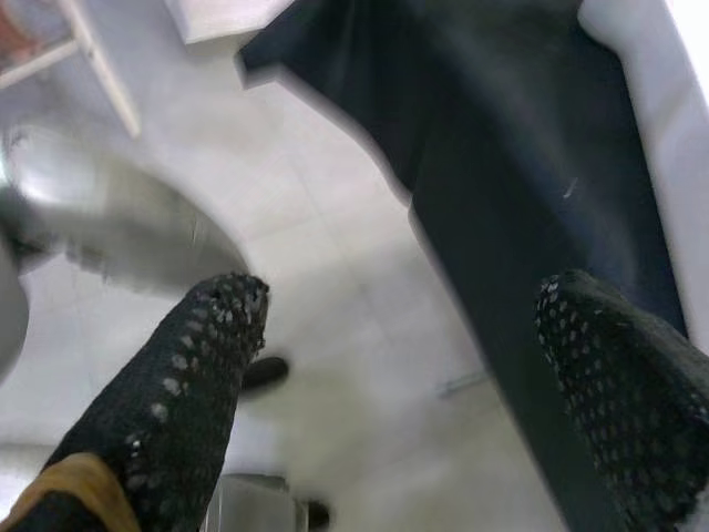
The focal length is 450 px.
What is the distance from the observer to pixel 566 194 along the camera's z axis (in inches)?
7.75

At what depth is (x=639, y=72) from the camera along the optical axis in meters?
0.226

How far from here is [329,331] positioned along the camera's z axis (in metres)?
0.902

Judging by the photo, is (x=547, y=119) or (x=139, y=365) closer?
(x=139, y=365)

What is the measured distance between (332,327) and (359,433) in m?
0.208

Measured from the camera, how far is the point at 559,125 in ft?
0.704

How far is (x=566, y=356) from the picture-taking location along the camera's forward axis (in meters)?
0.086

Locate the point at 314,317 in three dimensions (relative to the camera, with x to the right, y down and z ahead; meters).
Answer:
(-0.083, 0.114, 0.917)

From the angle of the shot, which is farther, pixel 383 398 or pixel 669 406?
pixel 383 398

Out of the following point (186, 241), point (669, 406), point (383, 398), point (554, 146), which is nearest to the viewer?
point (669, 406)

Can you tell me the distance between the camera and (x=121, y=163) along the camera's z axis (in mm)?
276

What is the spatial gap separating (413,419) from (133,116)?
38.55 inches

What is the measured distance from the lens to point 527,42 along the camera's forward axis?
248 mm

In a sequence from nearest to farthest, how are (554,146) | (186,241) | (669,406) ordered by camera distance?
1. (669,406)
2. (554,146)
3. (186,241)

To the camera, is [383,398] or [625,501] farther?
[383,398]

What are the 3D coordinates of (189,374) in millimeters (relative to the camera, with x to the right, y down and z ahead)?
(-25, 17, 68)

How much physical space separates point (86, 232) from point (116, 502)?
25.6 cm

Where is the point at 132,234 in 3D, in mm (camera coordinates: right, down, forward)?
(-139, -17, 281)

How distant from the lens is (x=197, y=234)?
12.14 inches

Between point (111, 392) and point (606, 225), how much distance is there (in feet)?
0.627

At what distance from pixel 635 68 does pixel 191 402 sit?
0.862ft

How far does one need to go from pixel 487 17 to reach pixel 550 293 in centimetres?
22.6

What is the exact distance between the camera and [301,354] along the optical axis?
0.878 m
